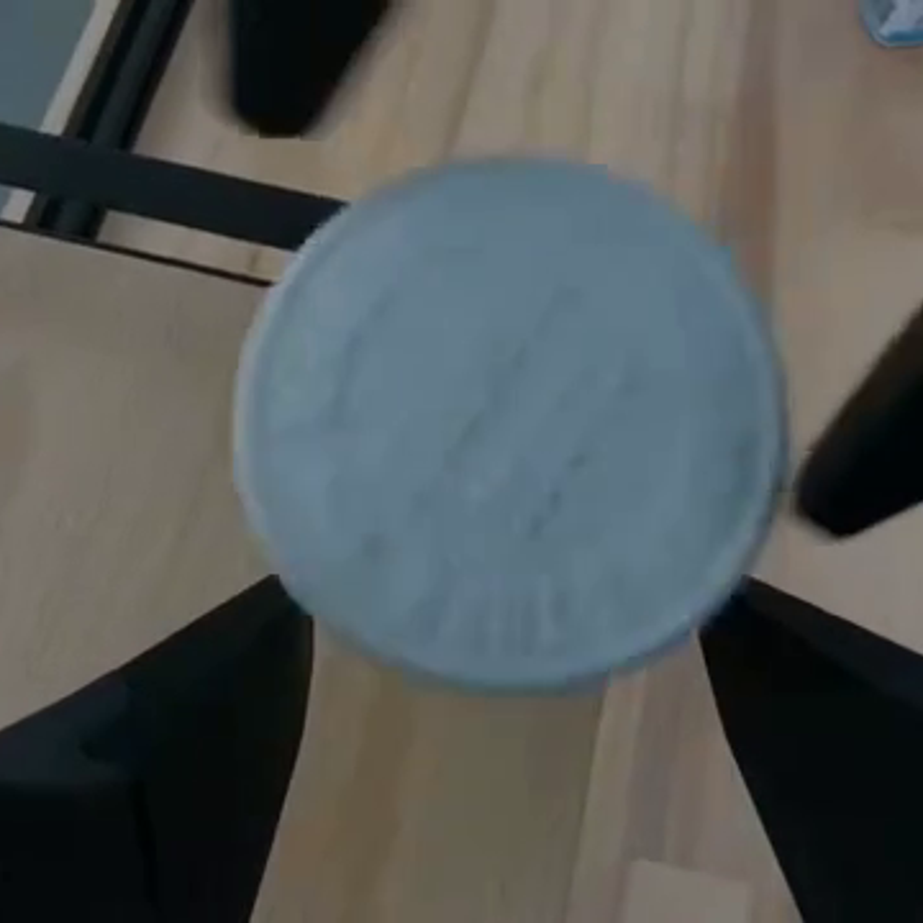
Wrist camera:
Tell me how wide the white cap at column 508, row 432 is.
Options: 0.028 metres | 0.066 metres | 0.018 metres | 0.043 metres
0.043 metres
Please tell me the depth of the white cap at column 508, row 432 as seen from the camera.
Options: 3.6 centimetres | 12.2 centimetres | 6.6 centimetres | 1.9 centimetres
6.6 centimetres
